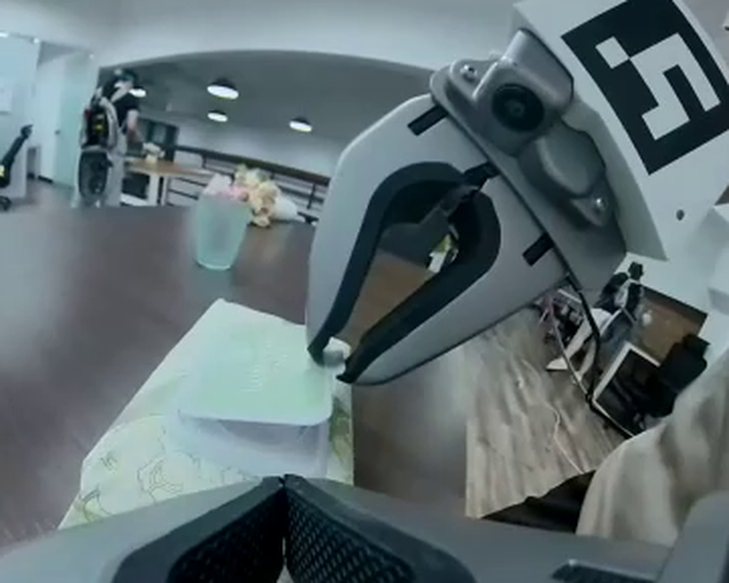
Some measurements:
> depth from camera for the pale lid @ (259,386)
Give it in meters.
Looks like 0.128 m.
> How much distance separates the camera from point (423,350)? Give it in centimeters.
Roughly 12.2 cm from the viewpoint.
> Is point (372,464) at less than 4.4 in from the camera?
nope
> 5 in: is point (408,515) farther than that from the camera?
nope
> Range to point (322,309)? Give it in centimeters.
Approximately 12.1 cm.
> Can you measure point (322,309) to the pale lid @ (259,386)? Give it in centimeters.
4.7 cm or so.
